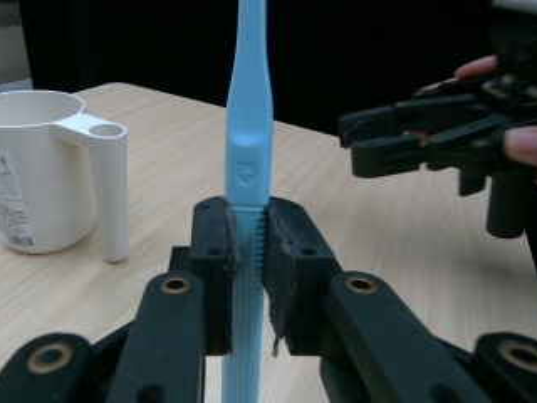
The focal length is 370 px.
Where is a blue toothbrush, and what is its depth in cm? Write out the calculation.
Position in the image: (249, 103)
Edges: (226, 200), (267, 202)
Apparent span = √((267 - 226)² + (202 - 200)²) = 41 px
Real span ≈ 1.0 cm
Depth = focal length · real span / apparent span = 370 · 1.0 / 41 = 9.0 cm
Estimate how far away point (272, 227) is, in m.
0.09
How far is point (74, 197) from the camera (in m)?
0.25
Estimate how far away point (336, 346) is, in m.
0.07
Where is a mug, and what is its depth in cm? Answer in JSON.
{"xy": [47, 150], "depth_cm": 21.5}
